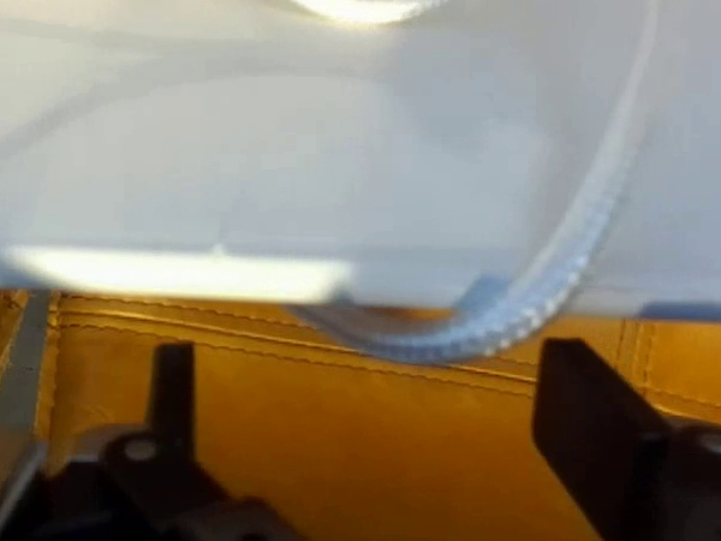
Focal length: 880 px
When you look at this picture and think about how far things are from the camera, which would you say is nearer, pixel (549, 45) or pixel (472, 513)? pixel (549, 45)
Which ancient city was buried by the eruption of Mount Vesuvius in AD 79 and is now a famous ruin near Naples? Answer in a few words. Pompeii
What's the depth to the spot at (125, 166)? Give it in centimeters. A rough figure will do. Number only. 13
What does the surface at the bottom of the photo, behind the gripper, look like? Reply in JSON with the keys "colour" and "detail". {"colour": "orange-brown", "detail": "leather-like, with stitched seams"}
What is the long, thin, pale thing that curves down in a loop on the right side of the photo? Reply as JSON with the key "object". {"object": "white braided cord"}
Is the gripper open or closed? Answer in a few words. It is open.
